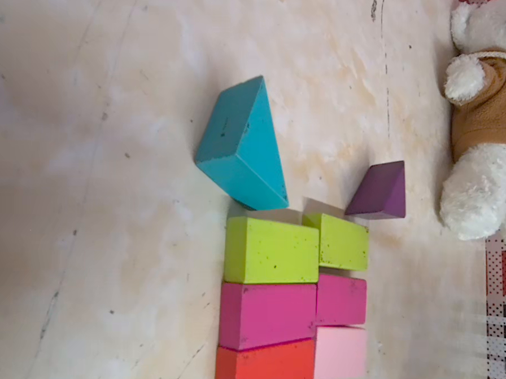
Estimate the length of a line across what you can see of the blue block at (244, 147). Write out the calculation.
Actual span ≈ 3.7 cm
Opposite edges: (195, 157), (276, 141)
Span in pixels = √((276 − 195)² + (157 − 141)²) = 83 px
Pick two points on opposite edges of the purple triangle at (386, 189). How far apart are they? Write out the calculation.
Actual span ≈ 3.4 cm
Opposite edges: (356, 191), (404, 189)
Span in pixels = √((404 − 356)² + (191 − 189)²) = 48 px
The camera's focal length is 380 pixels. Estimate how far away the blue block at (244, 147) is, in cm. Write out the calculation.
Depth = focal length × actual span ÷ span in pixels = 380 × 3.7 ÷ 83 = 16.9 cm
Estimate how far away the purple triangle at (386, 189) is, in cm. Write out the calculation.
Depth = focal length × actual span ÷ span in pixels = 380 × 3.4 ÷ 48 = 26.9 cm
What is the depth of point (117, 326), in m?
0.146
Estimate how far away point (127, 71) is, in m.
0.153
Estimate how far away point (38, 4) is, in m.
0.129
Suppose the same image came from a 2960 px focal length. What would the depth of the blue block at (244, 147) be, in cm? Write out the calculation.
Depth = focal length × actual span ÷ span in pixels = 2960 × 3.7 ÷ 83 = 132.0 cm
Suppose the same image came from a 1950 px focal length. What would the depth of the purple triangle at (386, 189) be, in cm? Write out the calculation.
Depth = focal length × actual span ÷ span in pixels = 1950 × 3.4 ÷ 48 = 138.1 cm
